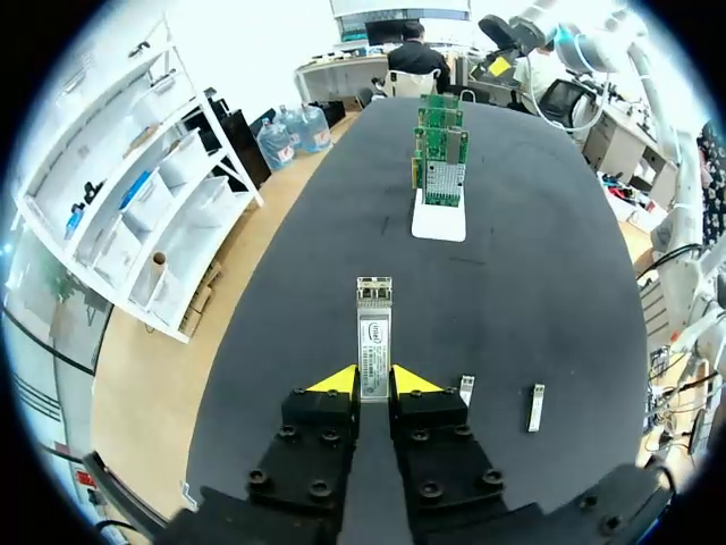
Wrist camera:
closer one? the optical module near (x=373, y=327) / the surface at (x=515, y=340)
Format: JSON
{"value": "optical module near (x=373, y=327)"}

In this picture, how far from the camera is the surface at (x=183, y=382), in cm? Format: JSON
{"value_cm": 100.4}

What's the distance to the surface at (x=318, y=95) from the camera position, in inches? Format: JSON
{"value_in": 94.6}

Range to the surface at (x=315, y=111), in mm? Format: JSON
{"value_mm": 1605}

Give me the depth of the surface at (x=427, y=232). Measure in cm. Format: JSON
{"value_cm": 34.0}

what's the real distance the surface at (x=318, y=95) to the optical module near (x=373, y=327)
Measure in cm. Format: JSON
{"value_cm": 340.2}

